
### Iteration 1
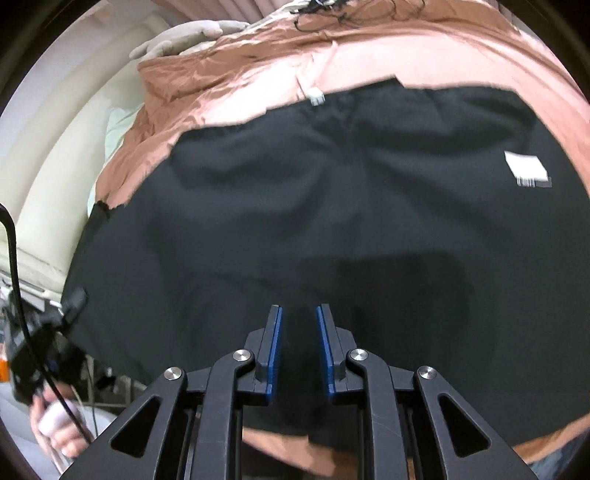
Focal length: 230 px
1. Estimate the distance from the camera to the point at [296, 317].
0.157 m
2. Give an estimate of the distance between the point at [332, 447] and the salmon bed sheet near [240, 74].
0.783 m

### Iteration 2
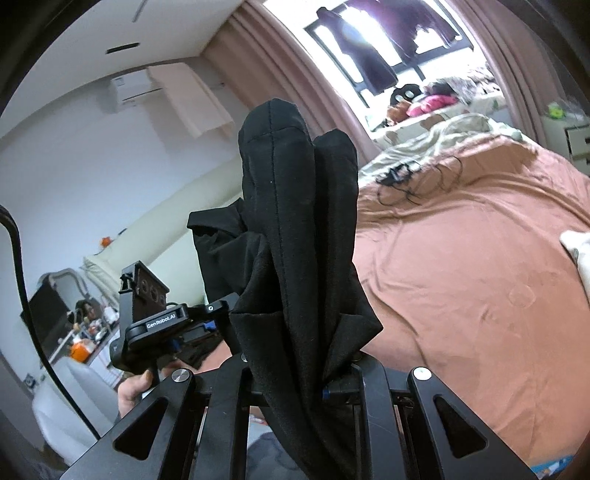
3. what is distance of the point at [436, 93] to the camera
1.160 m
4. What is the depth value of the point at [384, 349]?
0.390 m
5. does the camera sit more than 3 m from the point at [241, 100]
no

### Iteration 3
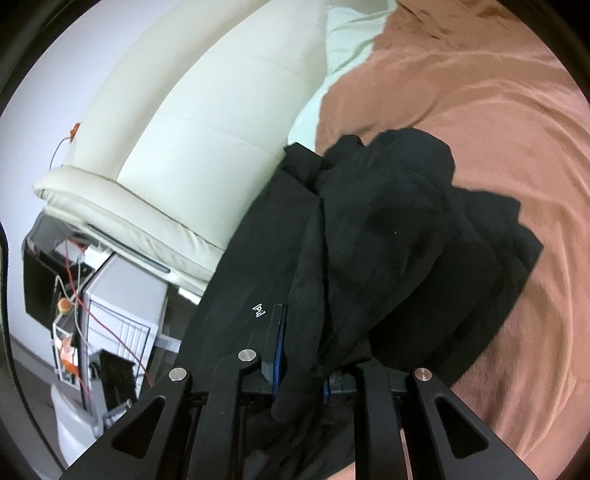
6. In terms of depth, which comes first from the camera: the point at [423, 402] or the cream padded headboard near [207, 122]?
the point at [423, 402]
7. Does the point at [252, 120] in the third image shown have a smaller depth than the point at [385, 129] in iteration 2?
yes
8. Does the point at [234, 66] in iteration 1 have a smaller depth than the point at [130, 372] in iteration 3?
no
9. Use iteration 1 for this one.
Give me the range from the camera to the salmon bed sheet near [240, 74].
0.492 m
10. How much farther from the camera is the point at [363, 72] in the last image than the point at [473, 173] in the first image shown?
0.175 m
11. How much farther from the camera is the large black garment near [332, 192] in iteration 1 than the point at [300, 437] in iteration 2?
0.112 m
